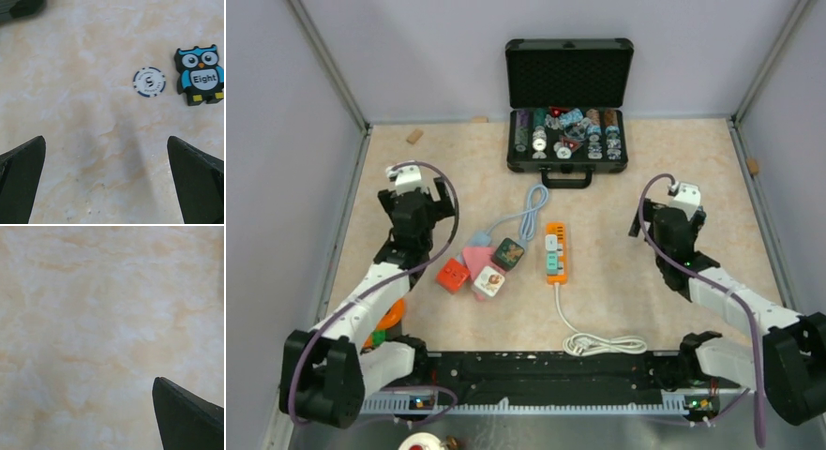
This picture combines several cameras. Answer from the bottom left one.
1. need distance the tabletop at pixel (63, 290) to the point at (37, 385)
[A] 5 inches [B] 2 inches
A
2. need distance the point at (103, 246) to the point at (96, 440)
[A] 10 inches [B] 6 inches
A
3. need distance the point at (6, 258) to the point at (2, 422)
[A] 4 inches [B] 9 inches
B
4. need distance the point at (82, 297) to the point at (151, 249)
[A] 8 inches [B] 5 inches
B
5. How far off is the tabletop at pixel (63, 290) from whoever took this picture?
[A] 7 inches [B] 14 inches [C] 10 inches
B
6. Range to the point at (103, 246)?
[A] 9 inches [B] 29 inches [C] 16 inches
C
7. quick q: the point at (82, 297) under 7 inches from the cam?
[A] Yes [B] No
B
